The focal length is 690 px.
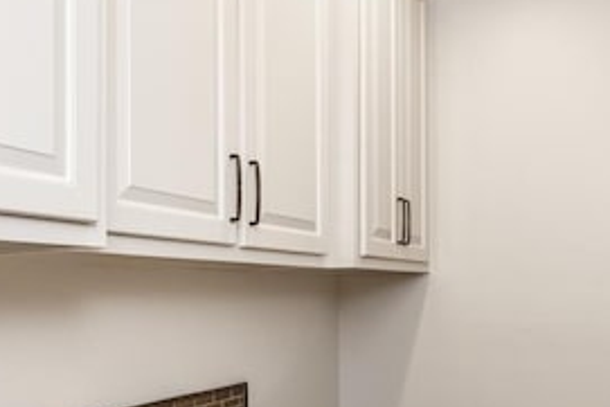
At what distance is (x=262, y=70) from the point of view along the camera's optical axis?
167cm

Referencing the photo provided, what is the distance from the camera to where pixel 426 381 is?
8.49ft

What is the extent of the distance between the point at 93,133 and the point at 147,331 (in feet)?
2.53

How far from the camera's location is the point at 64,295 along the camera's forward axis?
154cm

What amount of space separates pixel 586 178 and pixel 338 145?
0.97 m

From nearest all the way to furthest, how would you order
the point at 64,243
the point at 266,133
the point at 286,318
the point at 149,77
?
the point at 64,243 → the point at 149,77 → the point at 266,133 → the point at 286,318

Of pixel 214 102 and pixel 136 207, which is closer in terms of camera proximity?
pixel 136 207

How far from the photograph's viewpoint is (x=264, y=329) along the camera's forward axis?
2.26 meters

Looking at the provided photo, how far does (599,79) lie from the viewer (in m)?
2.42

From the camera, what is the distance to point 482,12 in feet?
8.69

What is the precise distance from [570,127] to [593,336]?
0.74 m

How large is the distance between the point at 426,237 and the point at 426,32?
79cm

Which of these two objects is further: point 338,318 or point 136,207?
point 338,318

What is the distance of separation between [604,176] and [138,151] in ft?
5.69

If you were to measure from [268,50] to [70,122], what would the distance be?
718 mm

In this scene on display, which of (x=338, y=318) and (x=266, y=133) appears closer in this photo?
(x=266, y=133)

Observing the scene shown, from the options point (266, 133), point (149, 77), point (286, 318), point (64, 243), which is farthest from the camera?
point (286, 318)

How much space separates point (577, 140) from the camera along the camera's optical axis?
243cm

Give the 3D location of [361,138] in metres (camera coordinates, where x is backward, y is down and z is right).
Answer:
(-2.03, -0.18, 0.16)

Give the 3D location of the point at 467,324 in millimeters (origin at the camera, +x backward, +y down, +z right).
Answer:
(-2544, 461, 610)

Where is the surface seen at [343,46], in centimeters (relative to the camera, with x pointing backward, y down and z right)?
(-202, -45, 11)

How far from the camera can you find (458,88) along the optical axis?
2.66 metres

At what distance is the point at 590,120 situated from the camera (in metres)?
2.42
